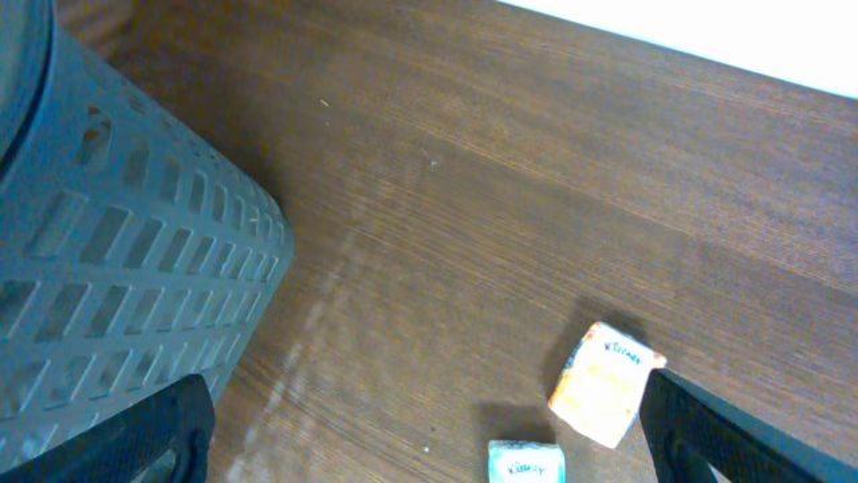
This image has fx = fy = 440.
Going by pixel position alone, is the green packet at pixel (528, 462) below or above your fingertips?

below

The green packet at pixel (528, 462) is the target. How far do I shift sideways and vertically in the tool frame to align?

7.2 cm to the right, 20.8 cm down

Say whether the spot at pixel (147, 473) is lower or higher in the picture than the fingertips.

lower

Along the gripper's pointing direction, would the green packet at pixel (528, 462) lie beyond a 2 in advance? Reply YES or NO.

YES

